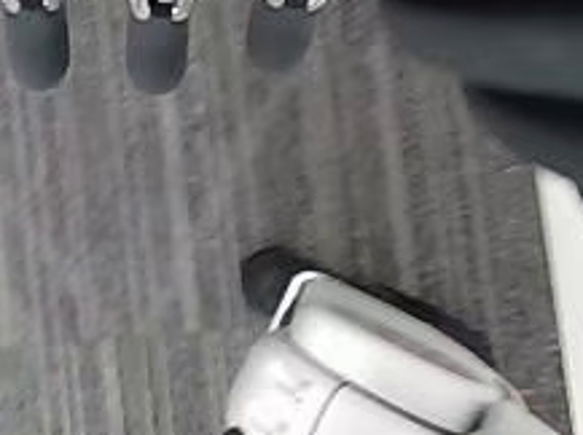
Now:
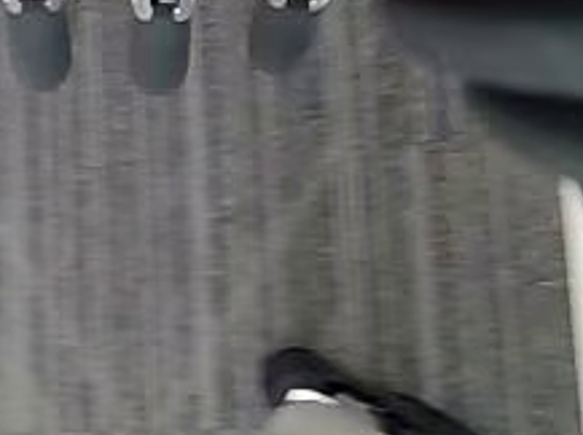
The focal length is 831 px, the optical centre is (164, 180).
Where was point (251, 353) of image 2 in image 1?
[230, 256]
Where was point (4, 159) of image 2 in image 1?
out of view
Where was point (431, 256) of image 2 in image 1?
[400, 149]
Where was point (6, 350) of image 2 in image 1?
out of view
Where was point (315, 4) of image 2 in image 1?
on the gripper
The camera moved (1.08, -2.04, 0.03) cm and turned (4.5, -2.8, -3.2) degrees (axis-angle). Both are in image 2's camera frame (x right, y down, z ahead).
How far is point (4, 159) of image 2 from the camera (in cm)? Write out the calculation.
Same point in image 1: out of view, so can't triangulate
Depth by eye ~ 70.2 cm
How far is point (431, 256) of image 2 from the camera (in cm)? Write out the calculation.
Same point in image 1: (400, 149)
Lens distortion: small
With the camera's turn undone = (400, 149) rotated by (-4.5, 2.8, 3.2) degrees = (444, 229)
Shift in y = 229 - 256 = -27 px
Pixels from centre = 229 - 180 = 49 px
Depth = (focal length * move down - pixels from centre * move ahead) / shift = (831 * (-2.04) - 49 * 0.03) / (-27) = (-1695.24 - 1.47) / (-27) = -1696.71 / (-27) = 62.8 cm
